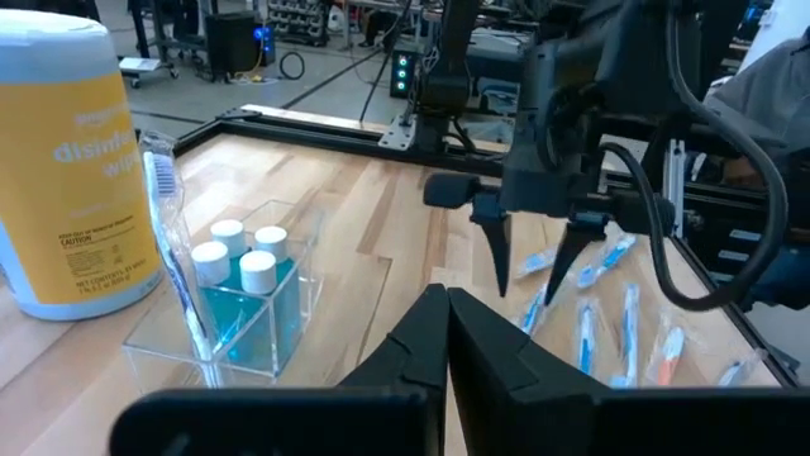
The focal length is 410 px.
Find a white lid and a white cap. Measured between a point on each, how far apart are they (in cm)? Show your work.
White lid: at (271, 234), depth ≈ 29.3 cm
White cap: at (257, 264), depth ≈ 26.3 cm
Difference in the image plane ≈ 1.9 cm
Depth difference = 29.3 - 26.3 = 3.0 cm
Straight-line distance = sqrt(difference in the image plane^2 + depth difference^2) = sqrt(1.9^2 + 3.0^2) = 3.6 cm
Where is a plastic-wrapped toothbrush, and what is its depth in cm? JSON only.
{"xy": [611, 253], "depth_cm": 49.9}
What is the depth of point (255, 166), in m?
0.614
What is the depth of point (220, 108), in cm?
328.1
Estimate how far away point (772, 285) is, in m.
0.687
